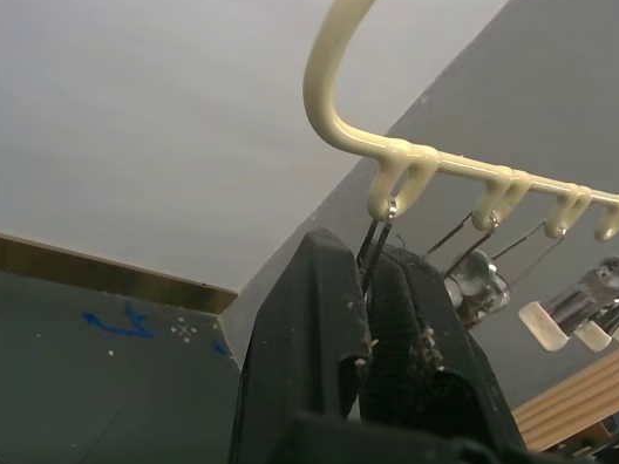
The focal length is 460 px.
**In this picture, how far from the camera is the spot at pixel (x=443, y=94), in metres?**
0.933

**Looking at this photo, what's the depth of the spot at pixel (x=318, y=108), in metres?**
0.081

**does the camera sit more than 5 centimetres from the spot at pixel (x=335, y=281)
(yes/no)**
Yes.

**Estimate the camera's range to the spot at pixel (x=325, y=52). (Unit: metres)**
0.075

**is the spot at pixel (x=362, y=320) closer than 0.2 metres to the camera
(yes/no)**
Yes.

